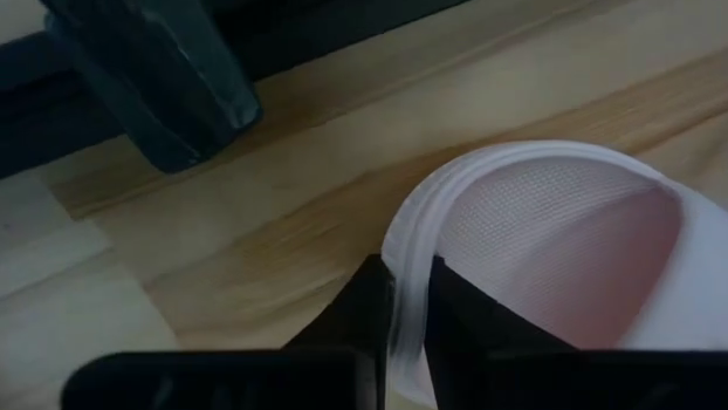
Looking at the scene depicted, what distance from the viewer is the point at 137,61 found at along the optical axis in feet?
0.202

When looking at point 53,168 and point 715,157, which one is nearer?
point 53,168

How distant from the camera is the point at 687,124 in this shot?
12.5 centimetres

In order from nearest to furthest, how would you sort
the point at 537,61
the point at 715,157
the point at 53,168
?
the point at 53,168
the point at 537,61
the point at 715,157

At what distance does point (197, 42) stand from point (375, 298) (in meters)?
0.057

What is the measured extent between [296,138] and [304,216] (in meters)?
0.020

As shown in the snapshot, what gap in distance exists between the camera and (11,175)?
7.8cm

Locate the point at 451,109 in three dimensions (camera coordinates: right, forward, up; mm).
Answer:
(23, 101, 25)

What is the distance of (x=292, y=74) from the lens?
0.282ft

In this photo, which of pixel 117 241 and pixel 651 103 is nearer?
pixel 117 241

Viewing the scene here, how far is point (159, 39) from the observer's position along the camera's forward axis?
0.061 m

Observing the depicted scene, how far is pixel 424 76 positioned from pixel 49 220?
3.74 inches

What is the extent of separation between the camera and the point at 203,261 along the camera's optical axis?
0.098 metres

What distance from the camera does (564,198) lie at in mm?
109

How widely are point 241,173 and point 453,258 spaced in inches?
2.39

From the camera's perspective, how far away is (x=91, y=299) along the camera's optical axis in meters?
0.094

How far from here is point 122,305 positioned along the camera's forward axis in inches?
3.79

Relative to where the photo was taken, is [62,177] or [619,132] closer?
[62,177]

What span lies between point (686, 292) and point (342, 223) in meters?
0.096

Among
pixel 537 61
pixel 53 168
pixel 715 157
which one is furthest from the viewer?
pixel 715 157

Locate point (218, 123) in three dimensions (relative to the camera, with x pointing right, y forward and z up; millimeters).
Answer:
(-26, 69, 15)

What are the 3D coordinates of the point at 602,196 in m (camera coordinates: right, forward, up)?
(0.071, 0.111, 0.003)

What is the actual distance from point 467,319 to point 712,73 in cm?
12.7
